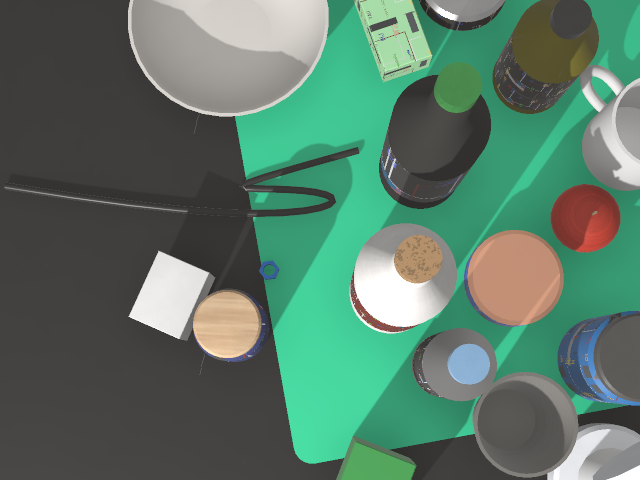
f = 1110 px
(1) Depth-wise, the bottle near (434, 136) or the cup near (525, 424): which comes first?
Options: the cup | the bottle
Solution: the bottle
(2) Depth-wise, the point at (562, 215) or the point at (370, 303): which comes first?
Options: the point at (370, 303) | the point at (562, 215)
Solution: the point at (370, 303)
(3) So how far away from us is the point at (559, 285) in this picture?
Options: 0.97 m | 0.42 m | 0.28 m | 0.64 m
Solution: 0.97 m
(4) Give me the direct distance from the bottle near (434, 136) to the jar near (230, 325).
Options: 0.36 m | 0.11 m | 0.16 m | 0.24 m
Solution: 0.24 m
(5) Less than 2 m from the camera: is that where the point at (513, 151) is?
Options: No | Yes
Solution: Yes
(6) How far off is the jar near (230, 325) from whoever took this picture?
Options: 1.87 m | 0.91 m
Solution: 0.91 m
(7) What's the depth of the point at (557, 201) in this frame?
Options: 0.98 m | 0.68 m
Solution: 0.98 m
(8) The point at (495, 149) is how far from the camera?
Options: 1.67 m | 1.03 m | 2.73 m
Solution: 1.03 m
